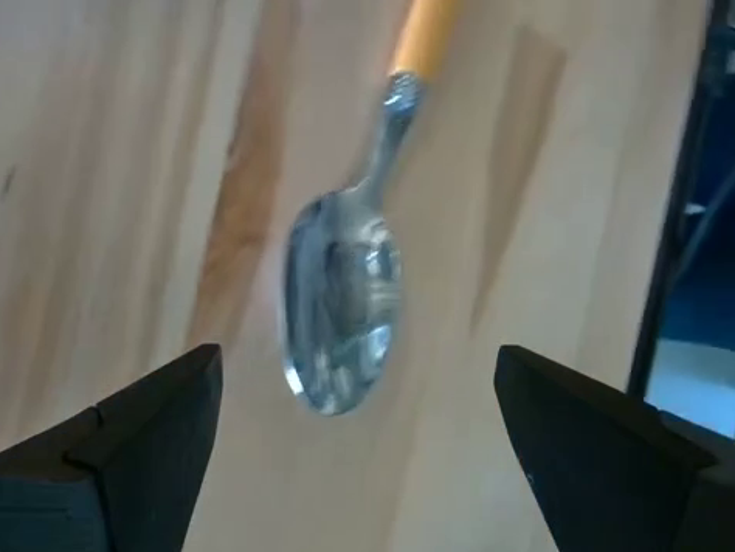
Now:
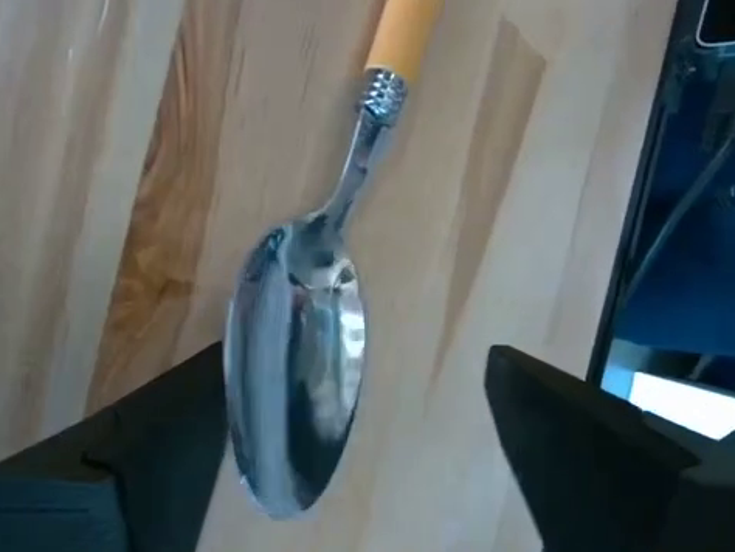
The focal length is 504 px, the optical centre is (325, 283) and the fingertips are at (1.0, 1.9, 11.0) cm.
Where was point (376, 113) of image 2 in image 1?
[396, 111]
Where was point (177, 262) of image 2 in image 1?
[254, 219]
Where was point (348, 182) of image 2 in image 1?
[377, 165]
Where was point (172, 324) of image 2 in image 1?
[250, 265]
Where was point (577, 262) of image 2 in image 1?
[613, 244]
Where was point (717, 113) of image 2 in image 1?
out of view
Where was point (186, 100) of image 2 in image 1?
[259, 98]
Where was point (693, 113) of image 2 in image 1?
out of view
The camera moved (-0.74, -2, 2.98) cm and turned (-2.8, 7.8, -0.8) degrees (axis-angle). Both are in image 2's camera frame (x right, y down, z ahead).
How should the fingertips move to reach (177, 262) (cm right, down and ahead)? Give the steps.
Match in image 1: (254, 219)
Lens distortion: small
Corrected for the turn = (254, 219) rotated by (2.8, -7.8, 0.8) degrees = (182, 190)
Disparity in y = 190 - 262 = -72 px
Pixels from centre = 190 - 283 = -93 px
Depth = (focal length * move down - pixels from centre * move ahead) / disparity = (504 * (-2) - (-93) * 2.98) / (-72) = (-1008 - (-277.14)) / (-72) = -730.86 / (-72) = 10.2 cm
Right of the camera = (x - centre x) * depth / focal length = (177 - 325) * 10.2 / 504 = -3.0 cm
Down from the camera = (y - centre y) * depth / focal length = (262 - 283) * 10.2 / 504 = -0.4 cm
Offset = (right, down, depth) - fingertips = (-3.0, -0.4, 10.2) - (1.0, 1.9, 11.0) = (-4.0, -2.3, -0.8) cm
Between the fingers? no
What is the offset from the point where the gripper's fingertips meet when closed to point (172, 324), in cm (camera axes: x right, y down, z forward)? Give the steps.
Match in image 1: (250, 265)
Lens distortion: small
Corrected for the turn = (250, 265) rotated by (2.8, -7.8, 0.8) degrees = (178, 238)
Disparity in y = 238 - 324 = -86 px
Pixels from centre = 238 - 283 = -45 px
Depth = (focal length * move down - pixels from centre * move ahead) / disparity = (504 * (-2) - (-45) * 2.98) / (-86) = (-1008 - (-134.1)) / (-86) = -873.9 / (-86) = 10.2 cm
Right of the camera = (x - centre x) * depth / focal length = (172 - 325) * 10.2 / 504 = -3.1 cm
Down from the camera = (y - centre y) * depth / focal length = (324 - 283) * 10.2 / 504 = 0.8 cm
Offset = (right, down, depth) - fingertips = (-3.1, 0.8, 10.2) - (1.0, 1.9, 11.0) = (-4.1, -1.1, -0.8) cm
Between the fingers? maybe
